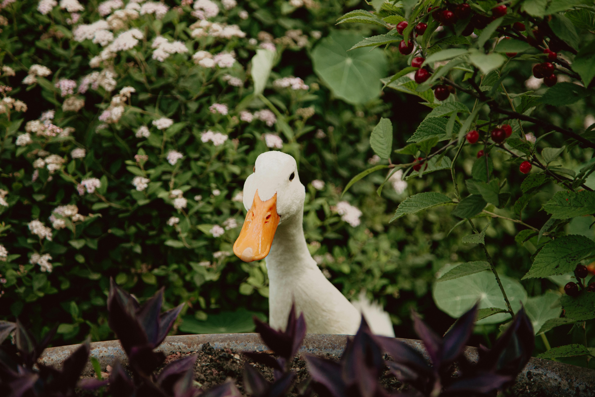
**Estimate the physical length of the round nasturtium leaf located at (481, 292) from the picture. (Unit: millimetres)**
100 millimetres.

